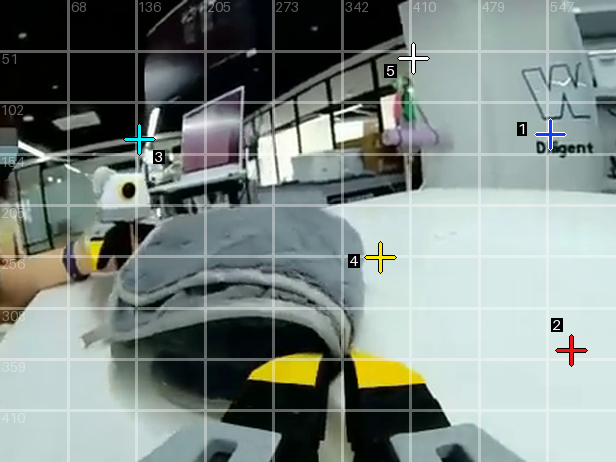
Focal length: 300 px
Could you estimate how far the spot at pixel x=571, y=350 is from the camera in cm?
11.1cm
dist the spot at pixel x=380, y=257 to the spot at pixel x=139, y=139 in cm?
703.0cm
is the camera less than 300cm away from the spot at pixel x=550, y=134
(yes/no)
yes
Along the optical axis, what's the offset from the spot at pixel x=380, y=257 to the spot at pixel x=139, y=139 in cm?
542.3cm
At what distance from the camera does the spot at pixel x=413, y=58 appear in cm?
241.5cm
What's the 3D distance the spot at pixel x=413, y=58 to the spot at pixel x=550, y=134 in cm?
149.2cm
